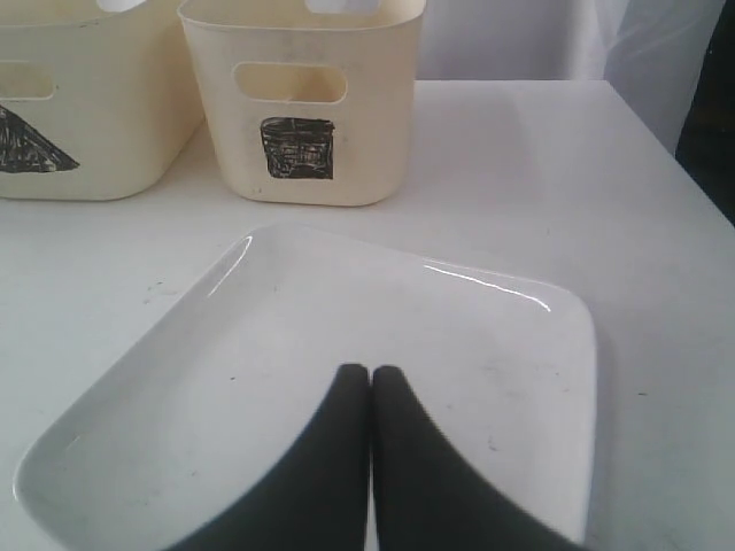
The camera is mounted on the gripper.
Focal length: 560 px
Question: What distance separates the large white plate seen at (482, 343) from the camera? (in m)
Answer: roughly 0.345m

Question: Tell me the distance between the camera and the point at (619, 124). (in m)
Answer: roughly 0.613m

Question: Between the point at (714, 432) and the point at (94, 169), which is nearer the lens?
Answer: the point at (714, 432)

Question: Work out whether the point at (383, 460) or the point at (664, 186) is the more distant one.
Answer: the point at (664, 186)

